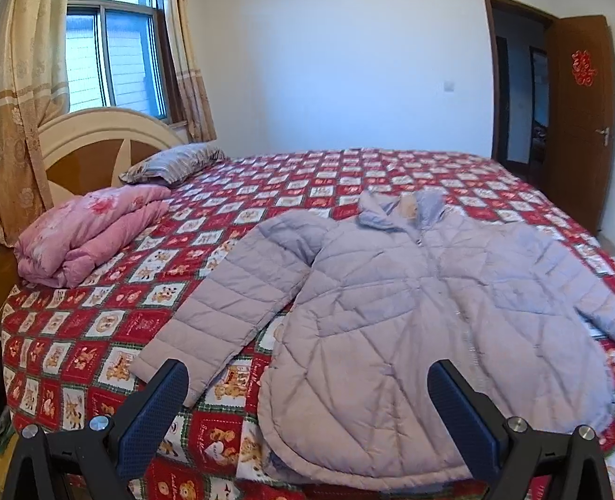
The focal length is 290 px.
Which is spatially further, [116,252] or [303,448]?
[116,252]

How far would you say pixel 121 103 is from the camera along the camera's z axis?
1.37m

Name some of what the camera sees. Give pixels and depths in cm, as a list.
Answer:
- pale lilac quilted jacket [398, 330]: 32.7 cm
- headboard [84, 142]: 99.5 cm
- folded pink quilt [88, 241]: 65.4 cm
- red patterned bedspread [84, 344]: 39.3 cm
- pillow [173, 166]: 130.5 cm

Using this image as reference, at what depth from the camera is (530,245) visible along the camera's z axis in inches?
18.50

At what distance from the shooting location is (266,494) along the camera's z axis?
8.26 inches

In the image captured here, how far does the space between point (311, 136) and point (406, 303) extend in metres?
2.27

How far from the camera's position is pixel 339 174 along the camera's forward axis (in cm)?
111.3

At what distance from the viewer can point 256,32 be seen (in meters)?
1.92

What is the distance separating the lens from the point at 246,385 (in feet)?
1.09

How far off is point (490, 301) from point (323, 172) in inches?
35.87

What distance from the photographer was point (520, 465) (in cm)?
4.0

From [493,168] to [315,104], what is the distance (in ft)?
5.23

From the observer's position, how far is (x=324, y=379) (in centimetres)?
29.4

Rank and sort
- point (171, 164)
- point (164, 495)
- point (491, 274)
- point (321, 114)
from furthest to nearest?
point (321, 114), point (171, 164), point (491, 274), point (164, 495)

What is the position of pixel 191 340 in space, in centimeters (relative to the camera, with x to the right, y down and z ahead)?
(-17.3, 13.1, 38.7)

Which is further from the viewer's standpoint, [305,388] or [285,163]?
[285,163]

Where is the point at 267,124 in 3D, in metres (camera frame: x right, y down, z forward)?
(-0.343, -1.108, 2.350)

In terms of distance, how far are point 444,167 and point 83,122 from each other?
169.8 centimetres
